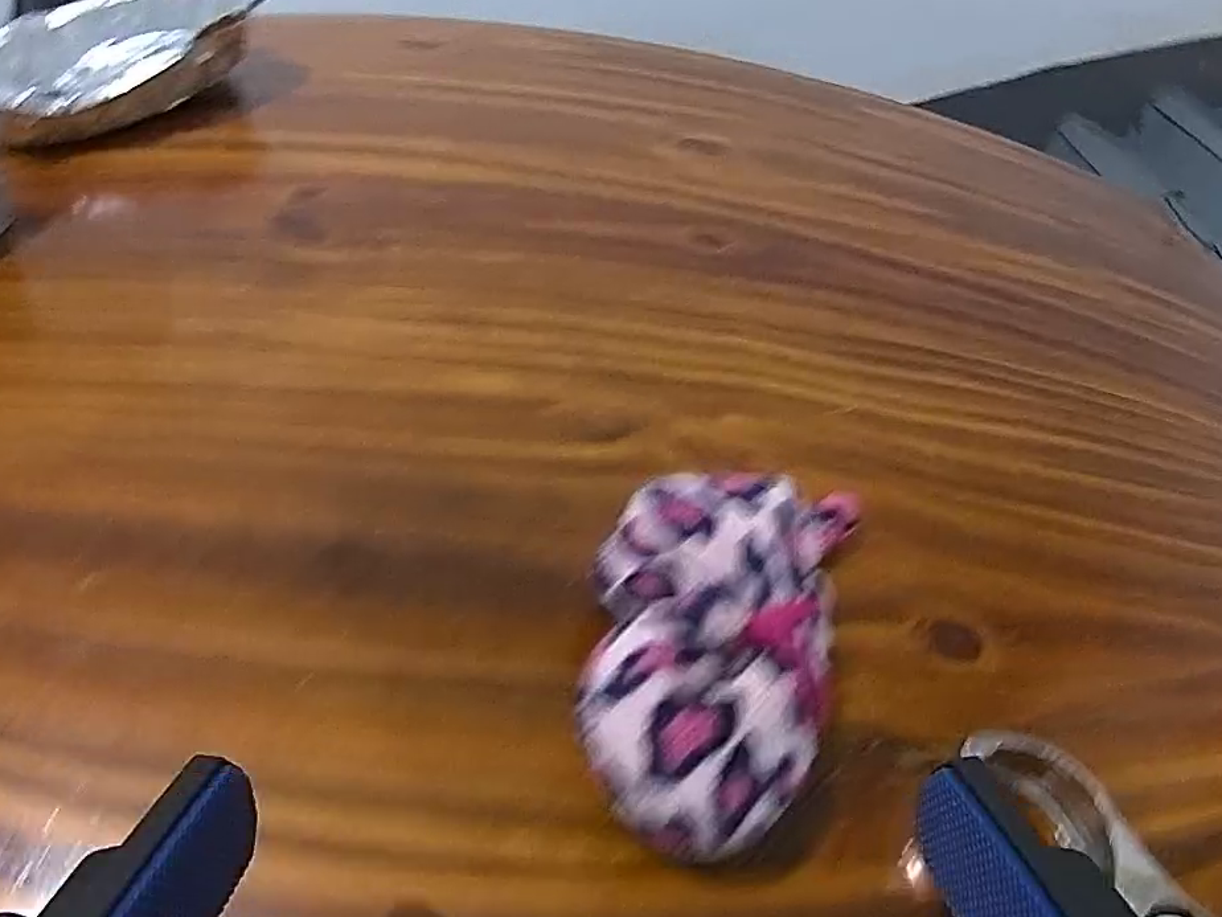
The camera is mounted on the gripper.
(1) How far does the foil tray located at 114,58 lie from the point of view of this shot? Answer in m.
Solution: 0.408 metres
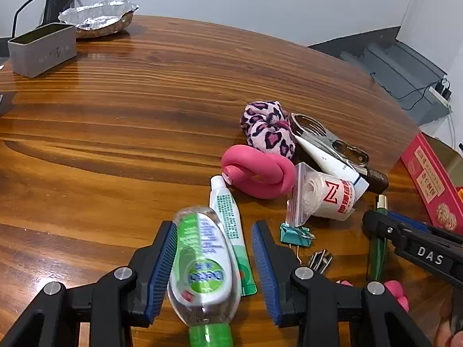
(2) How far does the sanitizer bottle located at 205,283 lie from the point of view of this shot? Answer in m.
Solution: 0.111 metres
